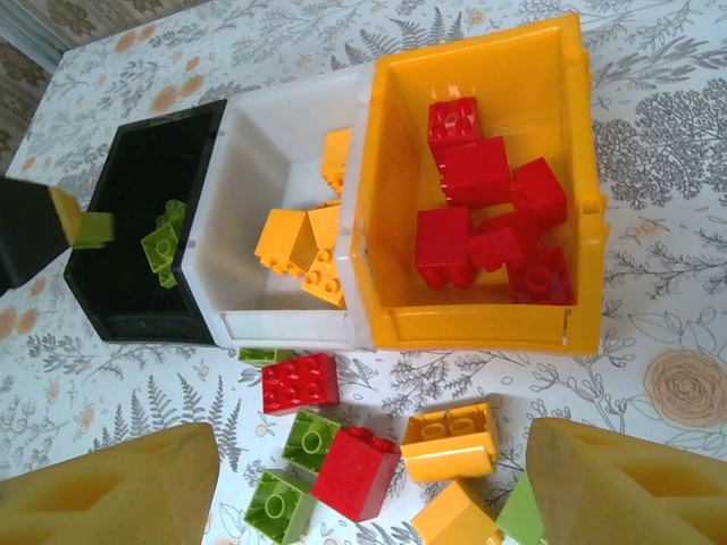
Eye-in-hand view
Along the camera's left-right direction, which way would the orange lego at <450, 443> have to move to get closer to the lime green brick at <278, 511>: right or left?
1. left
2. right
1. left
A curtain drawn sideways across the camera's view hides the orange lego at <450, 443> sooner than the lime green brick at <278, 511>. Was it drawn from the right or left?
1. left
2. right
2. right
